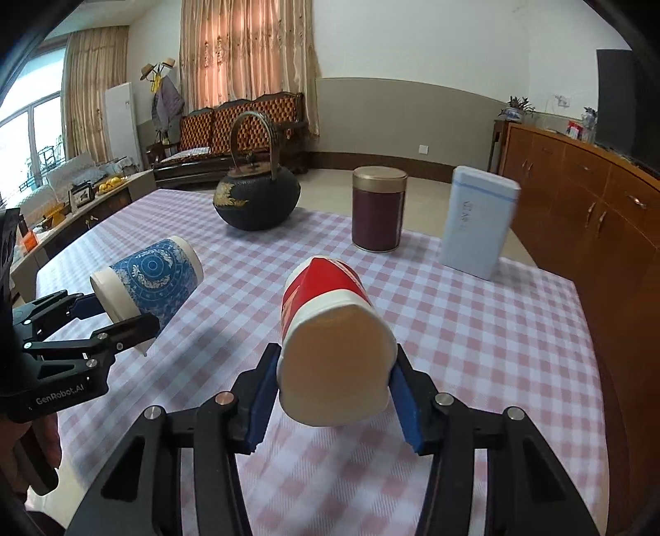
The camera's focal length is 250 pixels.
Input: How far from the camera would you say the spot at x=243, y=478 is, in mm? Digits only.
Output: 124
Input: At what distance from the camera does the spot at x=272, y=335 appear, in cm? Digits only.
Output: 22.7
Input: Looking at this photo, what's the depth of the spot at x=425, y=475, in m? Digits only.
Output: 0.124
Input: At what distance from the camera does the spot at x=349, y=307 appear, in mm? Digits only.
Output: 88
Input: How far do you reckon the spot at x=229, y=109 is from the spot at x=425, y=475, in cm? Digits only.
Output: 296.6
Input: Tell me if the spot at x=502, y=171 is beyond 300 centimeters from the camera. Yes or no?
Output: no
